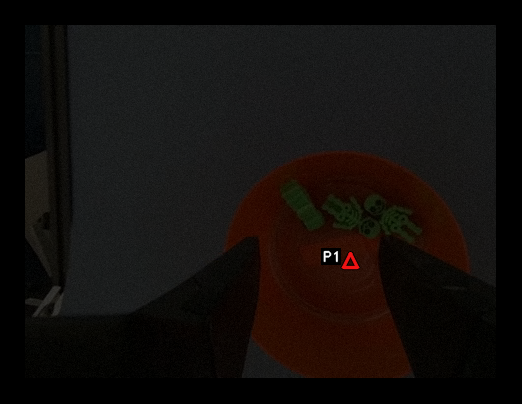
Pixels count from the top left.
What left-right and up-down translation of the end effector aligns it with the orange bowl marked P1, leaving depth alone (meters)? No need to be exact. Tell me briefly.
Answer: 0.03 m right and 0.05 m down, roughly.
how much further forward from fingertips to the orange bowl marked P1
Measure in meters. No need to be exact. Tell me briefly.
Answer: The orange bowl marked P1 is 0.07 m ahead.
